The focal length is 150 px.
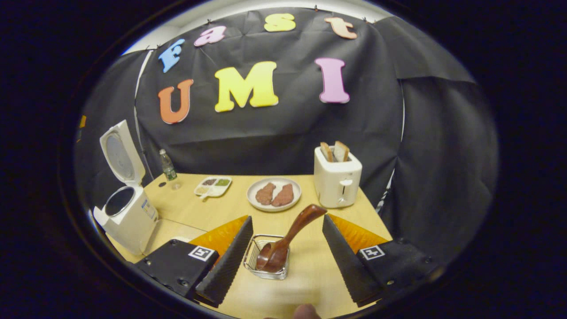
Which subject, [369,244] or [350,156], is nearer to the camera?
[369,244]

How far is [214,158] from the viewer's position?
76.8 cm

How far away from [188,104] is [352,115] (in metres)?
0.948

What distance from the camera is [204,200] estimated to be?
493 millimetres

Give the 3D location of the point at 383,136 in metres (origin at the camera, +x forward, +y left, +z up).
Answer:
(0.694, -0.597, 0.176)

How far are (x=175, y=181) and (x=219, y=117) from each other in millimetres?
456

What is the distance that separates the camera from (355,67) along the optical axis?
1.839 ft

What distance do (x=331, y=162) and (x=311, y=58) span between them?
0.672 m

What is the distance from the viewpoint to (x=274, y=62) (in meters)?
0.592

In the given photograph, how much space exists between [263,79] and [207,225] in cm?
78.6

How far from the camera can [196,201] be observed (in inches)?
18.96

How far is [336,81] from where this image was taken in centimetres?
60.9

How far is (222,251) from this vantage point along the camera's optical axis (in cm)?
7.3

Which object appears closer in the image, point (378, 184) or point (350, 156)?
point (350, 156)

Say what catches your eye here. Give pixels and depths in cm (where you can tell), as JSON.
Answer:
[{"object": "wooden spoon", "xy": [288, 239], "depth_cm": 20.4}, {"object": "cooker", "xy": [129, 217]}, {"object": "wire chopstick holder", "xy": [251, 259]}, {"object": "white toaster", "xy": [336, 181], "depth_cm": 37.8}, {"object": "plate", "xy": [252, 192], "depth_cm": 52.5}, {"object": "bottle", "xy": [167, 166], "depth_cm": 50.2}]

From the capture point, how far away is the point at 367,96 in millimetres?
623

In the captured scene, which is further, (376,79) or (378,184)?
(378,184)

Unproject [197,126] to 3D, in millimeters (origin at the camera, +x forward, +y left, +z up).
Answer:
(693, 508, 237)
